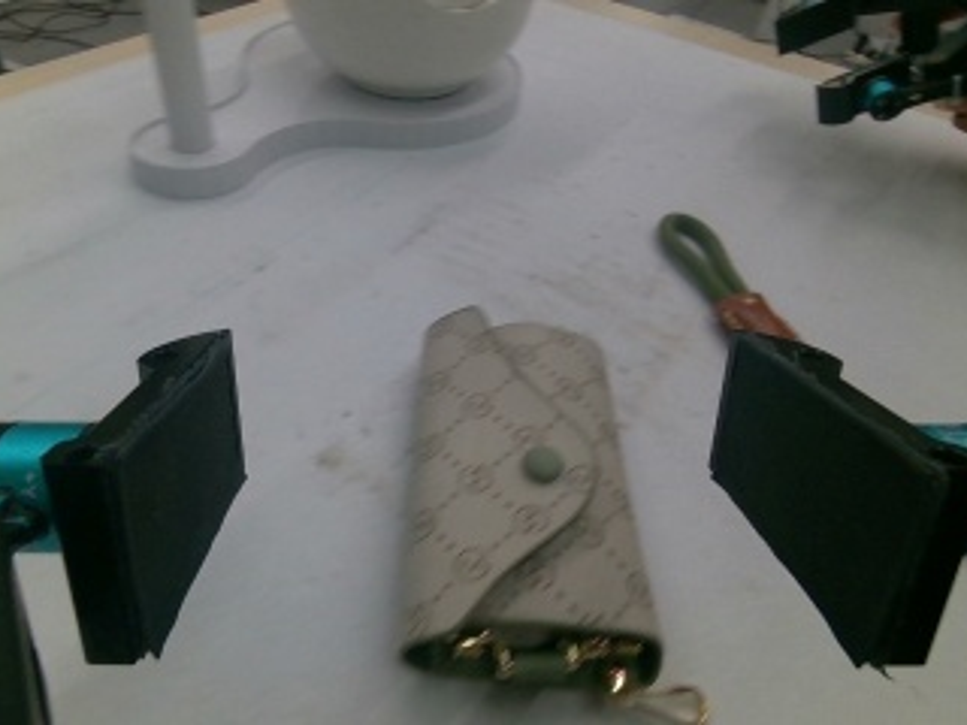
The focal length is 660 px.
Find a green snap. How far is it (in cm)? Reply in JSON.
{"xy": [542, 460], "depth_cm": 16.9}
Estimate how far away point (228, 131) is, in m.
0.320
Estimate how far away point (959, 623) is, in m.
0.183
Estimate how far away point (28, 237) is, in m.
0.270
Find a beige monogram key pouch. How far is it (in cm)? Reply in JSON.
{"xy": [530, 593], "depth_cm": 15.2}
